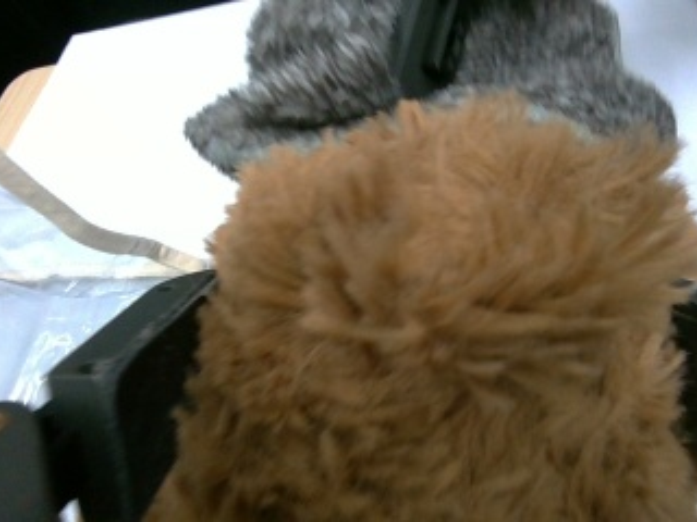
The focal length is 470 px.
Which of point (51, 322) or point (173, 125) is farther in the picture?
point (173, 125)

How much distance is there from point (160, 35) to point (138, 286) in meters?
0.244

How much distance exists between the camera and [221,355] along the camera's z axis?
0.075 meters

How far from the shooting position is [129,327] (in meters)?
0.072

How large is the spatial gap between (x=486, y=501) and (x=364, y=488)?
0.017 m

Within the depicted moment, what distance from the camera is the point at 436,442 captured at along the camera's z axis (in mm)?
64

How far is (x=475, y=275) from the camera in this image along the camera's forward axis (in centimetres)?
6.6

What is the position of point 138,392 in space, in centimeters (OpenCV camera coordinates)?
(-2.8, 1.7, 6.4)

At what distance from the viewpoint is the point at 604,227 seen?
0.069 meters

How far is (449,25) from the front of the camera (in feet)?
0.436

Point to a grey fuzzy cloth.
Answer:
(530, 66)

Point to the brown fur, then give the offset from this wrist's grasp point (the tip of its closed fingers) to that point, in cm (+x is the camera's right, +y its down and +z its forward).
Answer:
(445, 327), offset (-0.5, 0.2, -4.7)

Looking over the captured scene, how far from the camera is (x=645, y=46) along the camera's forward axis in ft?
0.831

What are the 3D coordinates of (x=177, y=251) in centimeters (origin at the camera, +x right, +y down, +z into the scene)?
(-9.3, -0.5, 26.8)

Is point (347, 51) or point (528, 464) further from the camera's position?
point (347, 51)

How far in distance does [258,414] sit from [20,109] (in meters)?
0.480

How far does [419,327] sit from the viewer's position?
0.066m

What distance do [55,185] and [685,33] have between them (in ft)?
1.389

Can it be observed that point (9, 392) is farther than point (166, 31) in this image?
No
